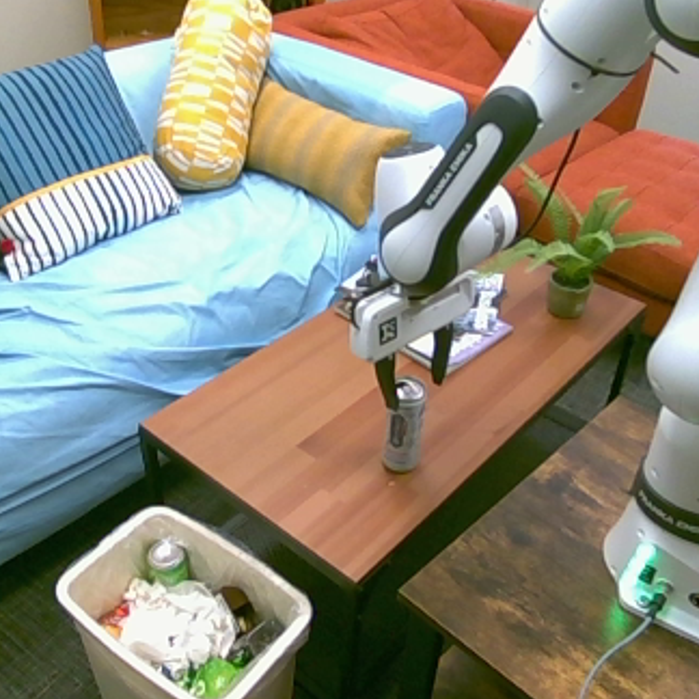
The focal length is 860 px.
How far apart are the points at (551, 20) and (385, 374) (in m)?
0.502
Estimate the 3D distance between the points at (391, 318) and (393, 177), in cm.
17.9
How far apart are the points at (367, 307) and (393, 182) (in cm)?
15.7
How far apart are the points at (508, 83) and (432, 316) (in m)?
0.381
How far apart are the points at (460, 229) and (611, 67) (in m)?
0.207
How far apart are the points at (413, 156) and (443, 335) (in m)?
0.277
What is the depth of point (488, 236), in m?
0.944
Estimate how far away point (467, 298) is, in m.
1.152
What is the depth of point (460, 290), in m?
1.139
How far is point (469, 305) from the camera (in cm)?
115.9
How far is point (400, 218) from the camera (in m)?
0.909
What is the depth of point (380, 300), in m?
1.061
